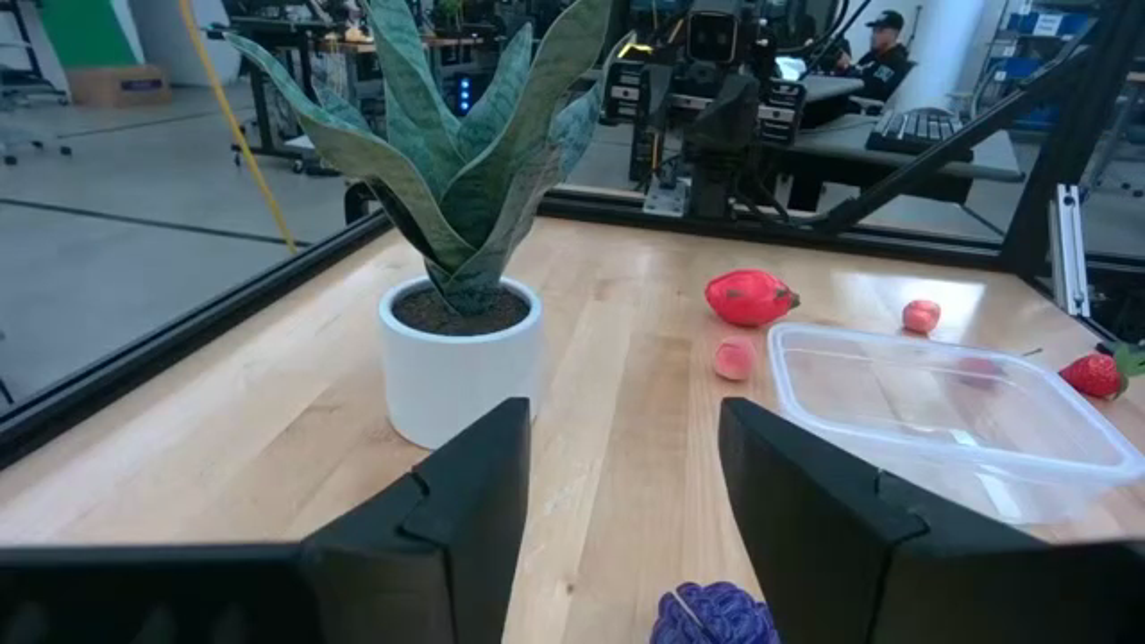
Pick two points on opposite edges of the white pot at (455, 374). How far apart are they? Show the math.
Real span: about 8.9 cm
Edges: (384, 365), (541, 357)
Apparent span = sqrt((541 - 384)^2 + (365 - 357)^2) = 157 px
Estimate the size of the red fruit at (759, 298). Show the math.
Real span: about 7.6 cm
Edges: (705, 298), (797, 298)
Apparent span = 797 - 705 = 92 px
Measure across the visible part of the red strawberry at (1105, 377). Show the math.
Real span: about 3.2 cm
Edges: (1099, 354), (1111, 395)
Apparent span = sqrt((1111 - 1099)^2 + (395 - 354)^2) = 43 px
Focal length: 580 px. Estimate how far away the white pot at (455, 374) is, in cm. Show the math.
Depth = focal length * real span / apparent span = 580 * 8.9 / 157 = 32.9 cm
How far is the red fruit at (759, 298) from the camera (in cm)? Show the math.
Depth = focal length * real span / apparent span = 580 * 7.6 / 92 = 47.9 cm
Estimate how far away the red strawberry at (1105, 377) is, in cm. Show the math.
Depth = focal length * real span / apparent span = 580 * 3.2 / 43 = 43.2 cm
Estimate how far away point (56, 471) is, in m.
0.299
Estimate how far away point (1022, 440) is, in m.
0.359
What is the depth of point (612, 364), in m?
0.430
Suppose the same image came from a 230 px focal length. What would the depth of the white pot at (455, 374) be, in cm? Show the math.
Depth = focal length * real span / apparent span = 230 * 8.9 / 157 = 13.0 cm
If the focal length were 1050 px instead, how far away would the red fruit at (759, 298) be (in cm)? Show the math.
Depth = focal length * real span / apparent span = 1050 * 7.6 / 92 = 86.7 cm
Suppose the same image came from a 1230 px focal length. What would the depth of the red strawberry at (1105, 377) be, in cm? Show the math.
Depth = focal length * real span / apparent span = 1230 * 3.2 / 43 = 91.5 cm
